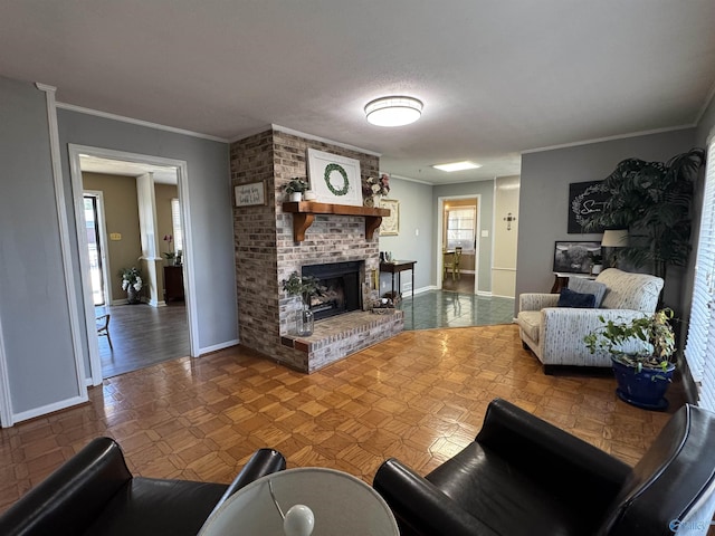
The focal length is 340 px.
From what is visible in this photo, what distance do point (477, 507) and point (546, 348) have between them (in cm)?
226

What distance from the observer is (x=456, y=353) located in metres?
3.63

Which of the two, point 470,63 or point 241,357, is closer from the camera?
point 470,63

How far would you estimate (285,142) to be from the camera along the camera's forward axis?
337 centimetres

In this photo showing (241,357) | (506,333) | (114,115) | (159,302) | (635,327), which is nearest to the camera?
(635,327)

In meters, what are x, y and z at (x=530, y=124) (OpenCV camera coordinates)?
(1.66, -1.38, 3.27)

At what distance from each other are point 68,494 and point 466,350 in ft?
11.1

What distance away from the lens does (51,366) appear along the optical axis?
2541mm

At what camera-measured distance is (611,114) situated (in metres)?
3.03

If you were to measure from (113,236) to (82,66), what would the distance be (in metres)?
5.05

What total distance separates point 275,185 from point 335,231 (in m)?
0.95

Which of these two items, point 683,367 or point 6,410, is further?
point 683,367

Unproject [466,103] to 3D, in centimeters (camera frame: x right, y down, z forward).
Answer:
(87, -131, 271)

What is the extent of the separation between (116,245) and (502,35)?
22.8ft

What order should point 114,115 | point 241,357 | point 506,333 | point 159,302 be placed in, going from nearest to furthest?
1. point 114,115
2. point 241,357
3. point 506,333
4. point 159,302

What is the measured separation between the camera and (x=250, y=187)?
352 centimetres

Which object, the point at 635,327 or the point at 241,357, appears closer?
the point at 635,327

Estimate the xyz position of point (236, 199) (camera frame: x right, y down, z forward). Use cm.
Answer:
(-133, -75, 374)

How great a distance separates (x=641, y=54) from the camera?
6.54ft

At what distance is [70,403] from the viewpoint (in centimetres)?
262

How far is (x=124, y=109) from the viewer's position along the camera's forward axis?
2830 mm

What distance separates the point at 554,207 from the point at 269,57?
3.74m

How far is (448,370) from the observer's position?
126 inches
